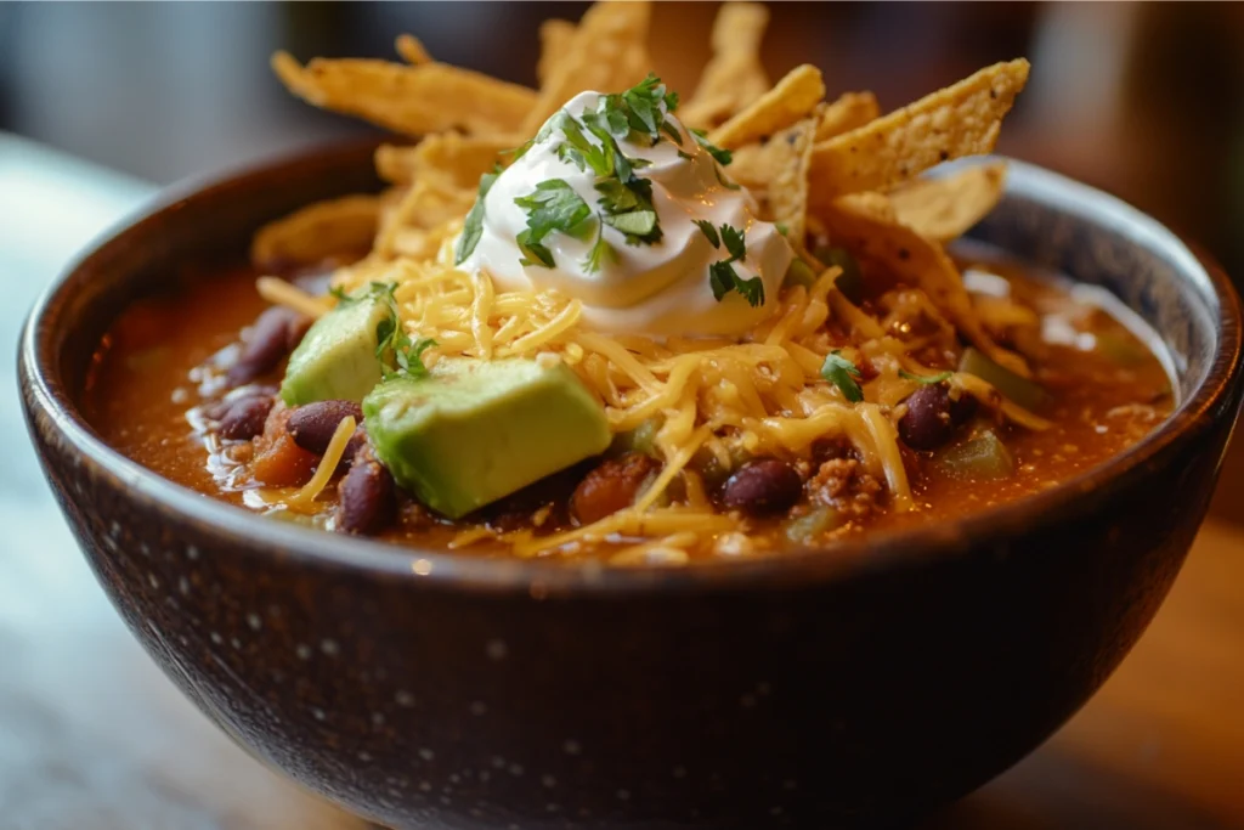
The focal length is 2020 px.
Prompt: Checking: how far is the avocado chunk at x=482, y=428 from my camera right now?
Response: around 9.1 in

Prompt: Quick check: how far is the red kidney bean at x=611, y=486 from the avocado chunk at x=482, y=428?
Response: around 0.7 in

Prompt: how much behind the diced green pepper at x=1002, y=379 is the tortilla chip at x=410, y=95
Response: around 2.2 in

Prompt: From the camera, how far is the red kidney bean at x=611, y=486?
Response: around 9.3 in

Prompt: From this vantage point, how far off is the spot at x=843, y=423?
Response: around 9.7 in

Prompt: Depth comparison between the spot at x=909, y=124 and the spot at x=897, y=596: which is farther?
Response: the spot at x=909, y=124

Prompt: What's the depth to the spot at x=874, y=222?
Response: around 11.2 in

